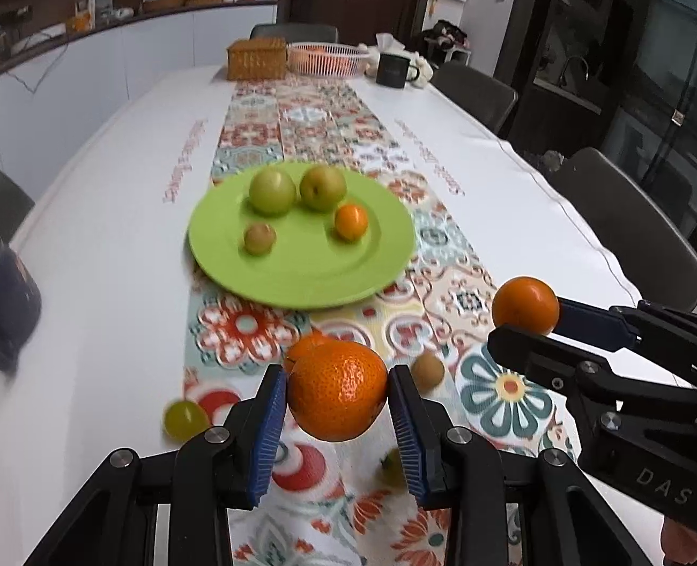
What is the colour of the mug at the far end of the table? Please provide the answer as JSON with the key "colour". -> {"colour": "black"}
Give me the depth of the green plate at (309, 285). -> 260 mm
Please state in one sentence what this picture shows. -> The picture shows black grippers holding orange fruits over a long table on which a plate of fruit rests.
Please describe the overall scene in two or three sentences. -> A long white table with a colourful patterned runner holds a plate of fruit, while more fruit lies nearer the camera. Black gripper jaws hold an orange fruit in the foreground, and another black gripper at the right holds a smaller orange fruit. Baskets and a dark mug stand at the far end of the table, with dark chairs around it.
